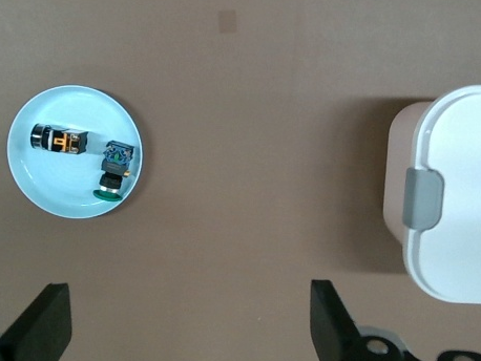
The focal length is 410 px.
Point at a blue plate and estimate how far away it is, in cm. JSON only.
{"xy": [48, 185], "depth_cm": 57.9}
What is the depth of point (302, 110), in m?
0.56
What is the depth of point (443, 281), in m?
0.44
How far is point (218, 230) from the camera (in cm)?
58.7
